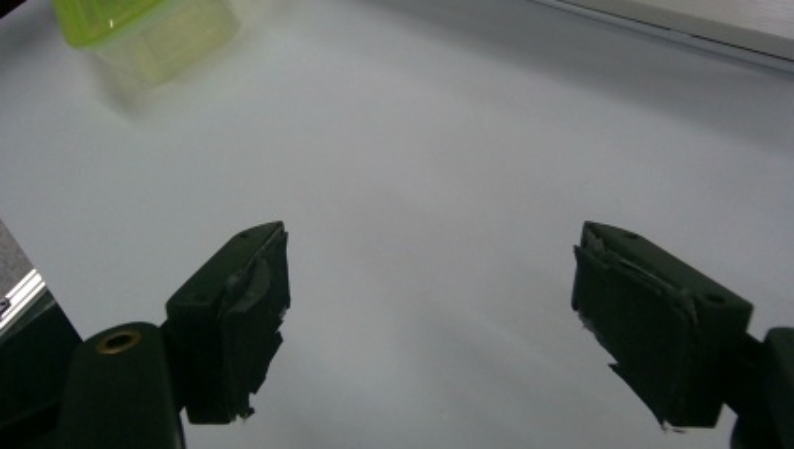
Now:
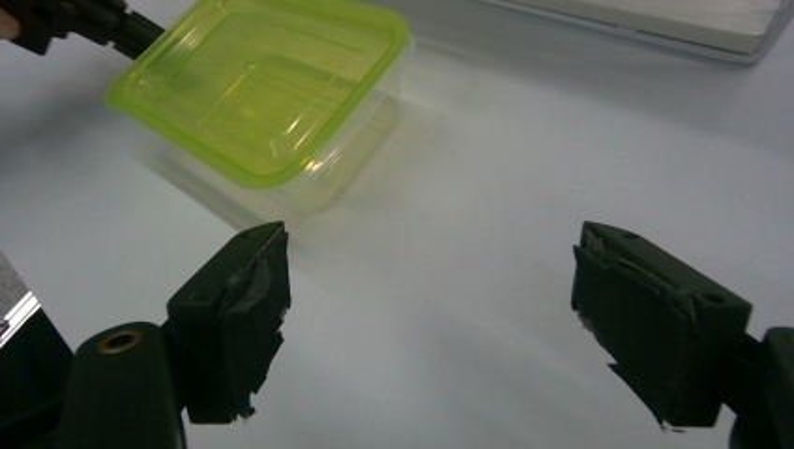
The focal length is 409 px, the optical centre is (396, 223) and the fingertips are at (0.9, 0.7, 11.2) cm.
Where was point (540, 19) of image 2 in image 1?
[582, 18]
